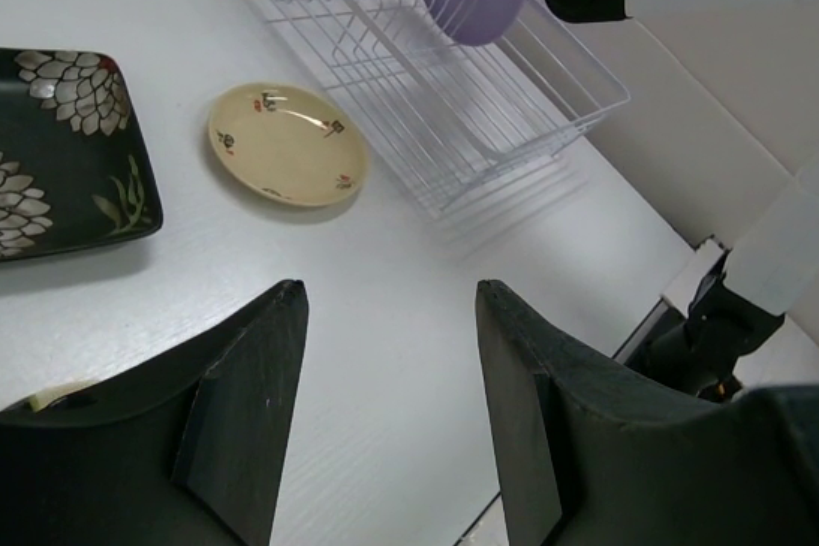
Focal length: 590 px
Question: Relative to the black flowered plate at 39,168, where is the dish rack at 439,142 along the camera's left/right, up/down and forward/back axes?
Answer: 301 mm right, 53 mm up, 253 mm forward

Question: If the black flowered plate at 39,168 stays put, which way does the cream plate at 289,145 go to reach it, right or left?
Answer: Left

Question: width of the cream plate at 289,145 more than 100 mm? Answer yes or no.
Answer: Yes

